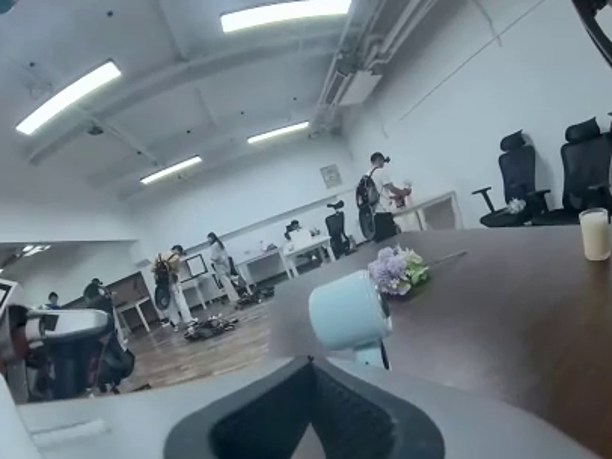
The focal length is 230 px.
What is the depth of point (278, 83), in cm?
343.0
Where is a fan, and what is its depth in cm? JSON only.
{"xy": [351, 309], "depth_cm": 17.0}
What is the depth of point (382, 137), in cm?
415.0
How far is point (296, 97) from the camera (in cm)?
402.0
